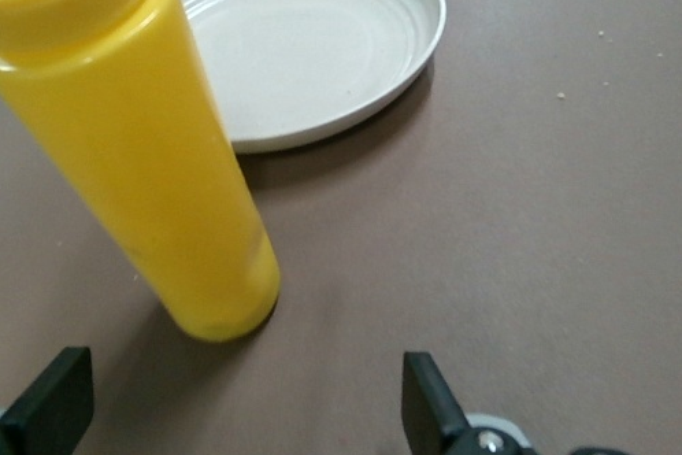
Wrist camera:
To aim directly at the yellow squeeze bottle, the end effector must shift, in its own camera frame, up.
To line the gripper up with the yellow squeeze bottle, it needs to move 3.0 centimeters left.
